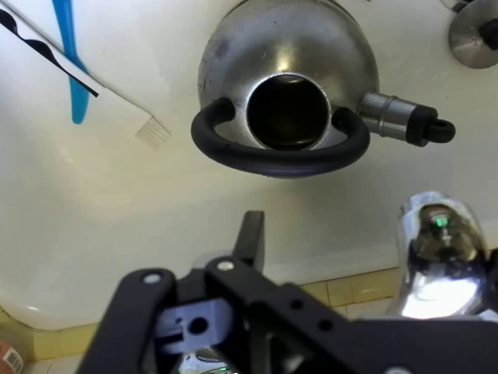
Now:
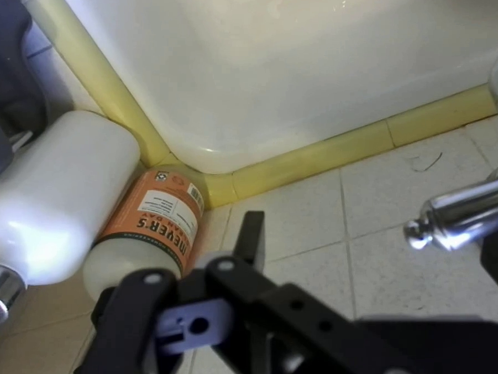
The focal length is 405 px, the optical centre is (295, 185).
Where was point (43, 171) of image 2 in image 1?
out of view
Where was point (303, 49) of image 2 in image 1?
[153, 214]
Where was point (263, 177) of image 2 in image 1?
[85, 339]
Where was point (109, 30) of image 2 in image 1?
out of view
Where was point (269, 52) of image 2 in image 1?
[125, 211]
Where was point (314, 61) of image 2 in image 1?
[156, 231]
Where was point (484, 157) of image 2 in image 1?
hidden
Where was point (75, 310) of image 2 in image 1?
out of view
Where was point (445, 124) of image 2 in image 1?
hidden
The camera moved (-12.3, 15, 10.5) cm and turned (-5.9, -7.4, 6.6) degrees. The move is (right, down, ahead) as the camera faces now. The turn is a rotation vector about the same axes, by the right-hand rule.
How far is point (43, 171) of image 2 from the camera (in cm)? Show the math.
Same point in image 1: out of view, so can't triangulate
Depth by eye: about 26.0 cm
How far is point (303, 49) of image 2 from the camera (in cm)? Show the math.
Same point in image 1: (153, 214)
Lens distortion: small
Corrected for the turn = (153, 214) rotated by (5.9, 7.4, -6.6) degrees = (212, 185)
Parallax in y = 185 - 49 = 136 px
Pixels from centre = 185 - 185 = 0 px
Depth = (focal length * move down - pixels from centre * move ahead) / parallax = (405 * 15 - 0 * 10.5) / 136 = (6075 - 0) / 136 = 6075 / 136 = 44.7 cm
